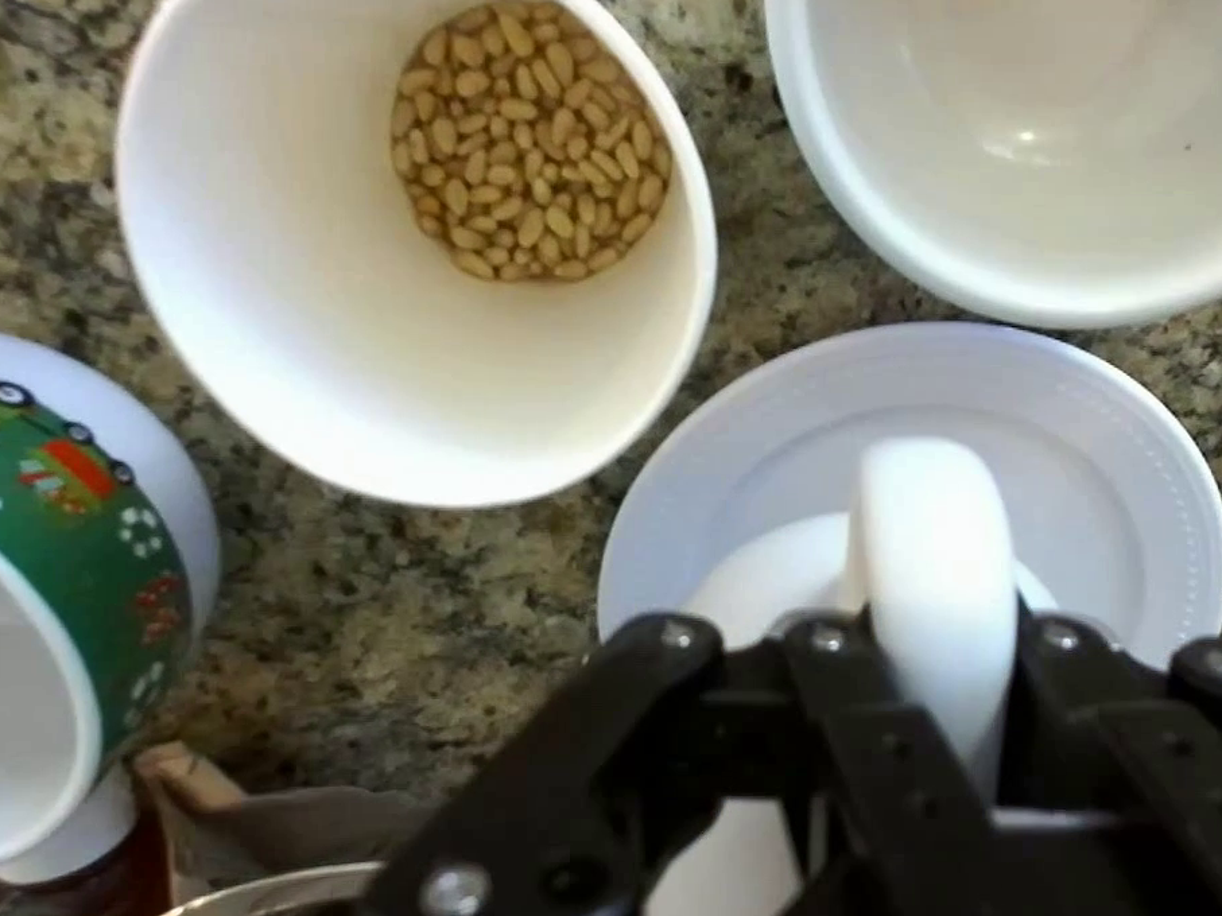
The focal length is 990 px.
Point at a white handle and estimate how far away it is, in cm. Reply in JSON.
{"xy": [938, 526], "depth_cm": 14.0}
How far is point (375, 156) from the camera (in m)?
0.219
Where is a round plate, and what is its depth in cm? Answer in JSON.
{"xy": [1132, 497], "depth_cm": 28.1}
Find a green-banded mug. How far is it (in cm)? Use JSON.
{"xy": [108, 551], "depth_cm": 21.7}
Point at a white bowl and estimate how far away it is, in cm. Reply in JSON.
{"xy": [1024, 228], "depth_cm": 21.7}
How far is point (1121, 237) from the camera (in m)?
0.215
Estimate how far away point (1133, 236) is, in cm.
21.4
